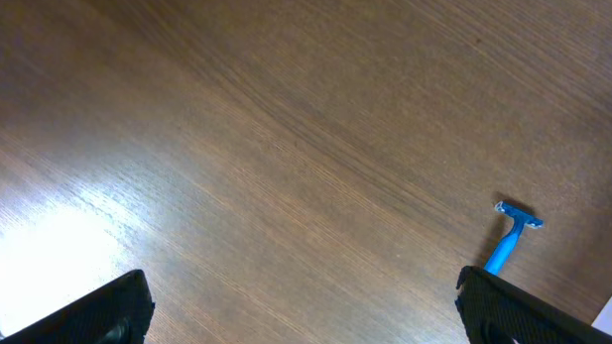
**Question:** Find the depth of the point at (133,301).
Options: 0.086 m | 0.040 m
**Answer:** 0.086 m

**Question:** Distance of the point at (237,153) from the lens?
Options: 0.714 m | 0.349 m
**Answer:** 0.349 m

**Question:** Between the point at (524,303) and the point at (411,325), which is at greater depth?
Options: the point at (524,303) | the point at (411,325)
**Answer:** the point at (411,325)

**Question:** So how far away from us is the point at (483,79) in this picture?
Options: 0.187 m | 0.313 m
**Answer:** 0.313 m

